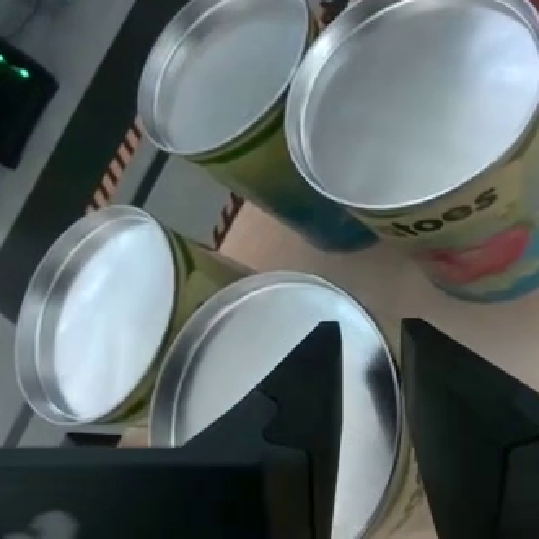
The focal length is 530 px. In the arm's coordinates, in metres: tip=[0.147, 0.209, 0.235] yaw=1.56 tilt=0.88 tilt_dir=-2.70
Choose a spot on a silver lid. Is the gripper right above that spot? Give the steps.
Silver lid: at (420, 82)
Spot straight below the gripper: (377, 348)
Offset right in the image ≈ 0.015 m
Offset up in the image ≈ 0.064 m
Image right, in the arm's axes = (cos(yaw), sin(yaw)) = (cos(1.56), sin(1.56)) = (0.011, 1.000)
Image up, in the arm's axes = (-sin(yaw), cos(yaw)) = (-1.000, 0.011)
Move = offset right * image right + offset up * image up = 0.015 * (0.011, 1.000) + 0.064 * (-1.000, 0.011) = (-0.064, 0.016) m
New position = tip + move = (0.147, 0.209) + (-0.064, 0.016) = (0.083, 0.225) m
Distance to move = sqrt((-0.064)^2 + 0.016^2) = 0.066 m
Lined up (within 0.02 m)? 0.066 >= 0.02, so no
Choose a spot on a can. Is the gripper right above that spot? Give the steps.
Can: at (424, 131)
Spot straight below the gripper: (377, 348)
Offset right in the image ≈ 0.015 m
Offset up in the image ≈ 0.050 m
Image right, in the arm's axes = (cos(yaw), sin(yaw)) = (cos(1.56), sin(1.56)) = (0.011, 1.000)
Image up, in the arm's axes = (-sin(yaw), cos(yaw)) = (-1.000, 0.011)
Move = offset right * image right + offset up * image up = 0.015 * (0.011, 1.000) + 0.050 * (-1.000, 0.011) = (-0.050, 0.016) m
New position = tip + move = (0.147, 0.209) + (-0.050, 0.016) = (0.097, 0.225) m
Distance to move = sqrt((-0.050)^2 + 0.016^2) = 0.052 m
Lined up (within 0.02 m)? 0.052 >= 0.02, so no
